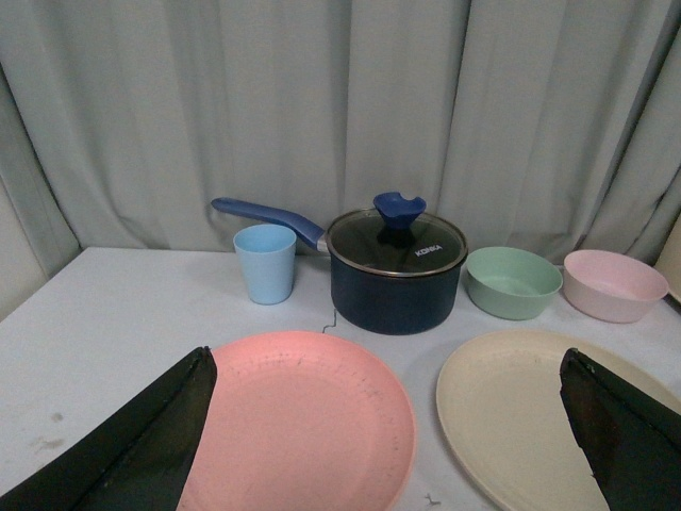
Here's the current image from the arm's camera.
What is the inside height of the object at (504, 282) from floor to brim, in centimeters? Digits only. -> 4.2
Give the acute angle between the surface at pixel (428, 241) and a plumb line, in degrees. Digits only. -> 89
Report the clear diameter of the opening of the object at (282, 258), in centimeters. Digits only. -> 7.1
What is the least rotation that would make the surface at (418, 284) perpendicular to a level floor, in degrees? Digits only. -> 8
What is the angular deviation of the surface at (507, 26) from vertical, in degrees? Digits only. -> 6
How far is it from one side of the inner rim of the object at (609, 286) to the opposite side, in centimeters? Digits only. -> 11.5
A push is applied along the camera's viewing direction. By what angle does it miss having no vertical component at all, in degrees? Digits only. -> 30
